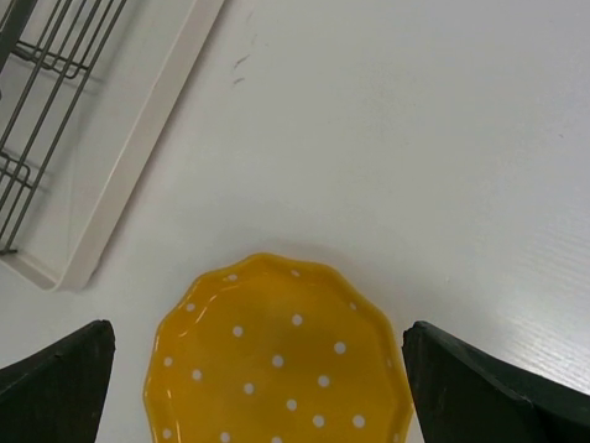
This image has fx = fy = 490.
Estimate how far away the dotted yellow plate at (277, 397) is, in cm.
35.1
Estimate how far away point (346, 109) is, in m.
0.361
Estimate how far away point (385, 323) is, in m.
0.309
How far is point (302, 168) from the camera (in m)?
0.367
